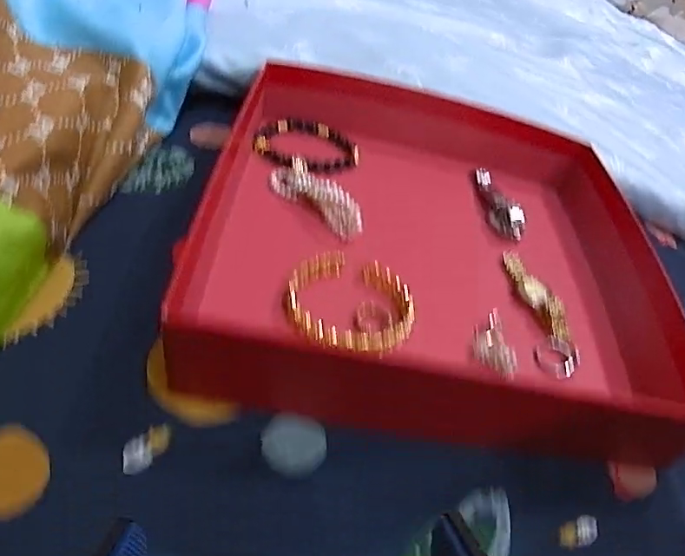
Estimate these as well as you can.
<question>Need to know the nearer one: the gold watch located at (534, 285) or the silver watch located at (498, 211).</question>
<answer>The gold watch.</answer>
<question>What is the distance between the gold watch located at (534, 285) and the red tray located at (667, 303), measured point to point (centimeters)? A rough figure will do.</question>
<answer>8 centimeters.</answer>
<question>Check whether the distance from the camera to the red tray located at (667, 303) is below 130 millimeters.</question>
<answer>No.</answer>
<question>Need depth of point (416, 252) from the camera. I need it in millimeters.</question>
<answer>298 millimeters.</answer>
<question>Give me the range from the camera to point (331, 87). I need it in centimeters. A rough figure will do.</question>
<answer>35 centimeters.</answer>
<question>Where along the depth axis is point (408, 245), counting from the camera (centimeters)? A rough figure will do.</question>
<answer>30 centimeters.</answer>
